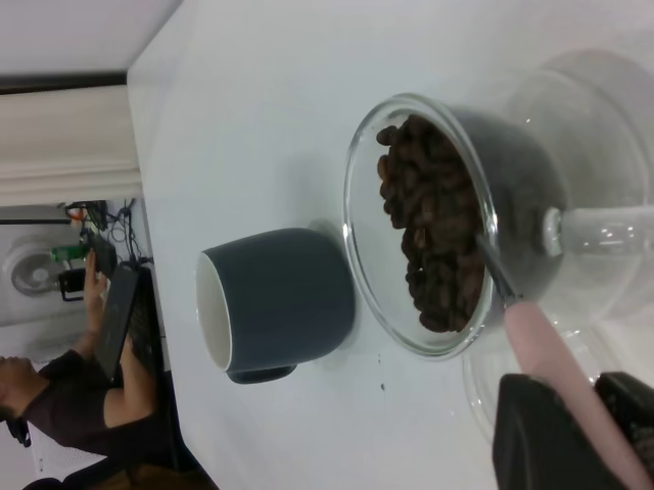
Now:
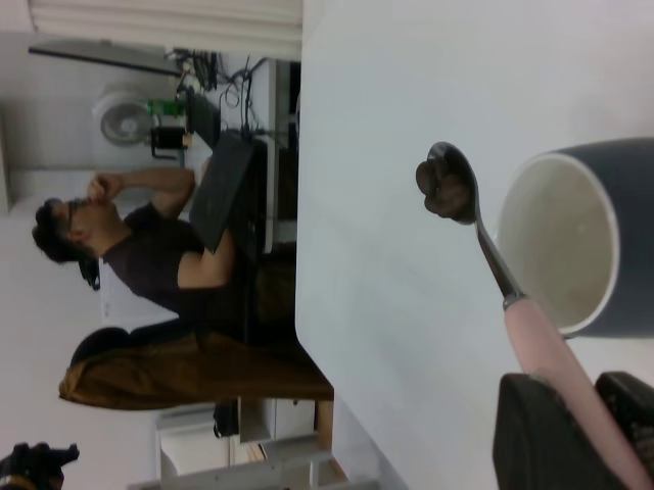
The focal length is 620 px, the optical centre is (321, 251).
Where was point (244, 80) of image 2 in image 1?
[125, 216]
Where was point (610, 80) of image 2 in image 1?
[276, 192]
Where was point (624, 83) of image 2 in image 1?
[282, 193]
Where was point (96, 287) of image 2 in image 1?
[27, 443]
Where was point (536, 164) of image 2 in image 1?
[196, 260]
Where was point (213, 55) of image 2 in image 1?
[101, 201]
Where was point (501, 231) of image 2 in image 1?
[197, 308]
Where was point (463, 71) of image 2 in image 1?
[220, 195]
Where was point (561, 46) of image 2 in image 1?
[254, 172]
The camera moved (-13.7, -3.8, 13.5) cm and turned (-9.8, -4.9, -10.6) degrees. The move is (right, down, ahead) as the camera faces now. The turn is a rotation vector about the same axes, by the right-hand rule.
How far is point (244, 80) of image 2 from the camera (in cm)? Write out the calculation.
Same point in image 1: (125, 216)
Lens distortion: small
Corrected for the turn = (125, 216) rotated by (9.8, 4.9, 10.6) degrees = (197, 79)
Disparity in x = 197 - 244 = -47 px
Pixels from centre = 197 - 321 = -124 px
Depth = (focal length * move right - pixels from centre * move ahead) / disparity = (620 * (-13.7) - (-124) * 13.5) / (-47) = (-8494 - (-1674)) / (-47) = -6820 / (-47) = 145.1 cm
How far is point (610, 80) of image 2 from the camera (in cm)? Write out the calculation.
Same point in image 1: (276, 192)
Lens distortion: small
Corrected for the turn = (276, 192) rotated by (9.8, 4.9, 10.6) degrees = (350, 80)
Disparity in x = 350 - 610 = -260 px
Pixels from centre = 350 - 321 = 29 px
Depth = (focal length * move right - pixels from centre * move ahead) / disparity = (620 * (-13.7) - 29 * 13.5) / (-260) = (-8494 - 391.5) / (-260) = -8885.5 / (-260) = 34.2 cm
